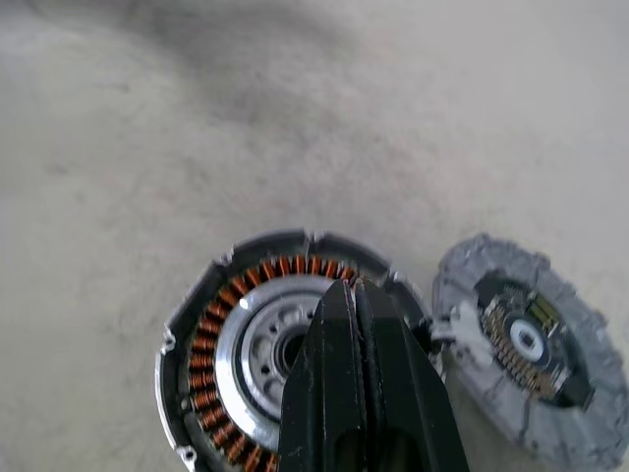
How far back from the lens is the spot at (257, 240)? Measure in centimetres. 12.5 cm.
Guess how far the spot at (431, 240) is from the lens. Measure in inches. 7.2 in.
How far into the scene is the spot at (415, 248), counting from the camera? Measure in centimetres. 17.8 cm.
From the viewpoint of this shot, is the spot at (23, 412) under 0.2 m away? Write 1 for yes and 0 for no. 1
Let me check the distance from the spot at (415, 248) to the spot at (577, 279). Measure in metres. 0.077 m.
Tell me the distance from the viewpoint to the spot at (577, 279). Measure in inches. 7.0 in.
